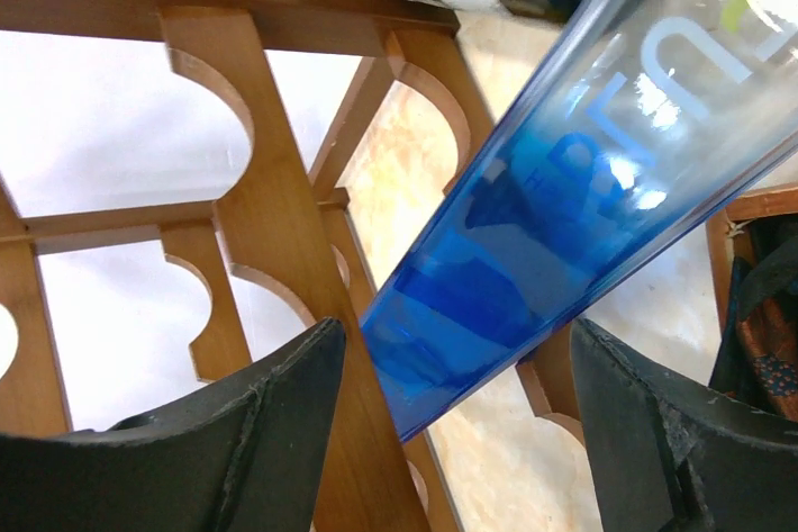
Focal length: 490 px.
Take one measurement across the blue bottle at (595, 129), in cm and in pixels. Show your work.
Real span ~ 6.2 cm
Opposite edges: (544, 61), (677, 239)
Apparent span = sqrt((677 - 544)**2 + (239 - 61)**2) = 222 px
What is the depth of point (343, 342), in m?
0.15
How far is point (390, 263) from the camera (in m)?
0.40
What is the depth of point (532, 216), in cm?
15.6
